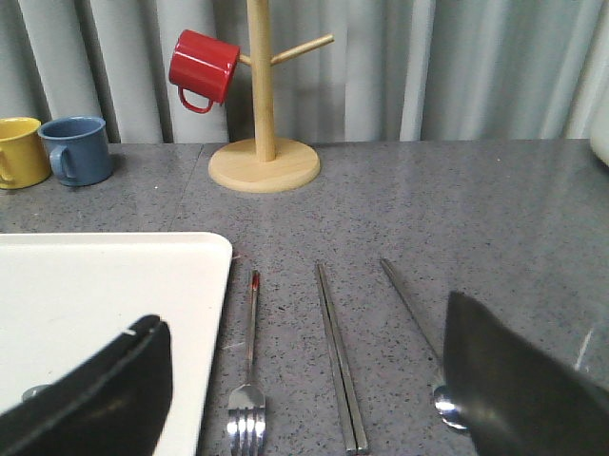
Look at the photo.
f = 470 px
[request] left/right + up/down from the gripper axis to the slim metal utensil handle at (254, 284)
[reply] 4.8 centimeters to the left, 13.4 centimeters down.
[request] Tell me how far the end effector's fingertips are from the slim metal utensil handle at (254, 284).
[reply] Around 31.1 centimeters.
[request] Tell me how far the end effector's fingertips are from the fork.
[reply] Around 21.7 centimeters.
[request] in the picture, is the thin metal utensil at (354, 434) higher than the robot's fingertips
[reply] No.
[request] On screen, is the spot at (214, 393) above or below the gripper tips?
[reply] Below.
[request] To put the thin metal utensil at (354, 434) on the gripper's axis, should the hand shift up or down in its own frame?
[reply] Down.
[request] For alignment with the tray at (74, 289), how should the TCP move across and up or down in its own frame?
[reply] 20.7 centimeters to the left, 13.7 centimeters down.
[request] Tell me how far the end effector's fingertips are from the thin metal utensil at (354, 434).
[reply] Around 21.5 centimeters.
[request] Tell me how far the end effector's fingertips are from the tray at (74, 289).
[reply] Around 36.7 centimeters.
